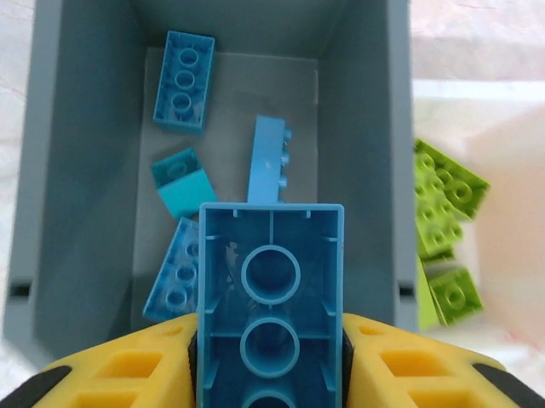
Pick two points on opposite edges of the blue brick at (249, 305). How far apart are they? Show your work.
True size ≈ 3.1 cm
Edge pixels: (197, 305), (341, 306)
Apparent size = √((341 − 197)² + (306 − 305)²) = 144 px
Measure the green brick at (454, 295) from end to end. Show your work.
True size ≈ 3.3 cm
Edge pixels: (445, 273), (463, 317)
Apparent size = √((463 − 445)² + (317 − 273)²) = 48 px
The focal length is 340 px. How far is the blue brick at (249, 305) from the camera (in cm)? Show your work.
Depth = focal length × true size / apparent size = 340 × 3.1 / 144 = 7.3 cm
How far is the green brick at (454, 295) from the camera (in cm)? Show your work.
Depth = focal length × true size / apparent size = 340 × 3.3 / 48 = 23.4 cm
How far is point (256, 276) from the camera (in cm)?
8.3
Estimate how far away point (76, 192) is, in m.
0.145
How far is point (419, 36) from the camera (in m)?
0.270
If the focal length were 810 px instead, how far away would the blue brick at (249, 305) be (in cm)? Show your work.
Depth = focal length × true size / apparent size = 810 × 3.1 / 144 = 17.4 cm
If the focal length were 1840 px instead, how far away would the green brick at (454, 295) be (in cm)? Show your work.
Depth = focal length × true size / apparent size = 1840 × 3.3 / 48 = 126.5 cm
